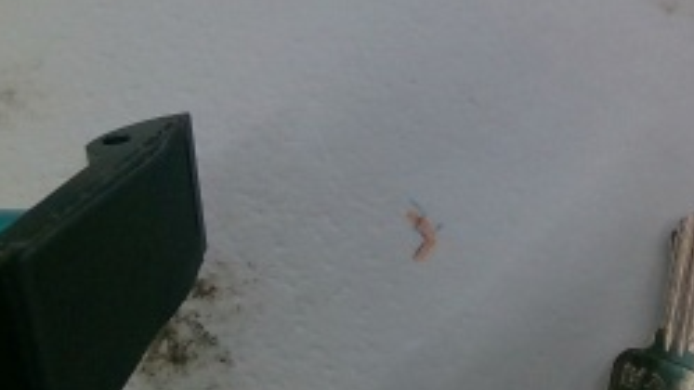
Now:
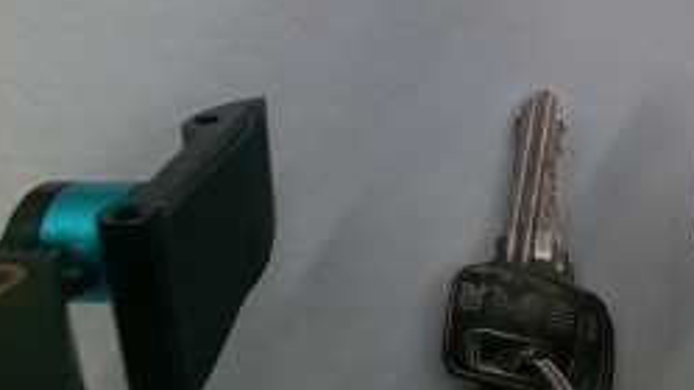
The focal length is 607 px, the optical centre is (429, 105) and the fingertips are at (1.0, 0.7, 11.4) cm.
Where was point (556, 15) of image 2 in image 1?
out of view
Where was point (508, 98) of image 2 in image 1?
[663, 215]
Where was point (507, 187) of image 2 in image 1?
[664, 287]
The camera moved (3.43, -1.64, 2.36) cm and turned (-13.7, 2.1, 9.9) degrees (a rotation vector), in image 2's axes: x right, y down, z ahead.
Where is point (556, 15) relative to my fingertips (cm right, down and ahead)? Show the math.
In image 1: out of view, so can't triangulate
Depth by eye ≈ 12.3 cm
Right of the camera = (x - centre x) × depth / focal length = (556 - 429) × 12.3 / 607 = 2.6 cm
Down from the camera = (y - centre y) × depth / focal length = (15 - 105) × 12.3 / 607 = -1.8 cm
Offset = (right, down, depth) - fingertips = (2.6, -1.8, 12.3) - (1.0, 0.7, 11.4) = (1.6, -2.5, 0.9) cm
Between the fingers? no
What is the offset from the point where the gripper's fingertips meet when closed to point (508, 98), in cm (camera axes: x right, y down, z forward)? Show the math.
In image 1: (663, 215)
Lens distortion: small
With the camera's turn undone = (663, 215) rotated by (13.7, -2.1, -9.9) degrees = (639, 30)
Disparity in x = 639 - 508 = 131 px
Pixels from centre = 639 - 429 = 210 px
Depth = (focal length × move right - pixels from centre × move ahead) / disparity = (607 × 3.43 - 210 × 2.36) / 131 = (2082.01 - 495.6) / 131 = 1586.41 / 131 = 12.1 cm
Right of the camera = (x - centre x) × depth / focal length = (508 - 429) × 12.1 / 607 = 1.6 cm
Down from the camera = (y - centre y) × depth / focal length = (98 - 105) × 12.1 / 607 = -0.1 cm
Offset = (right, down, depth) - fingertips = (1.6, -0.1, 12.1) - (1.0, 0.7, 11.4) = (0.6, -0.8, 0.7) cm
Between the fingers? maybe
